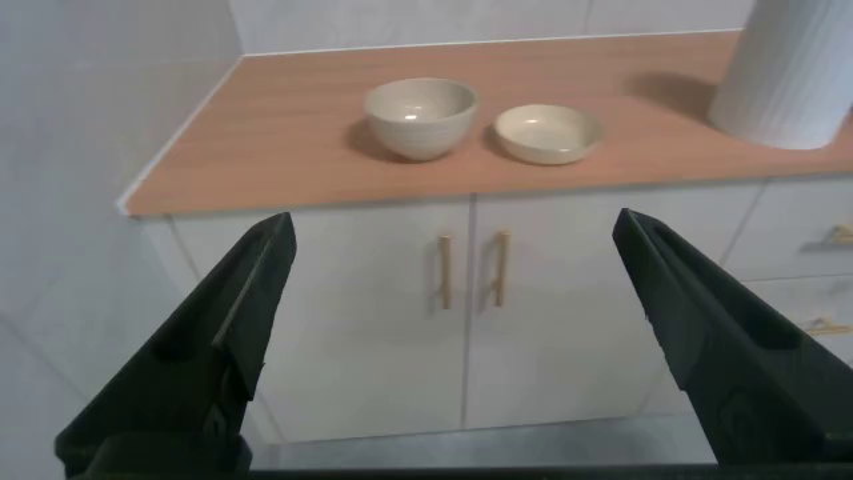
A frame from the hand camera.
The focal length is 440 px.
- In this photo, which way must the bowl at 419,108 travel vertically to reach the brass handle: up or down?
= down
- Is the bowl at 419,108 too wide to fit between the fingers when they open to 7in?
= no
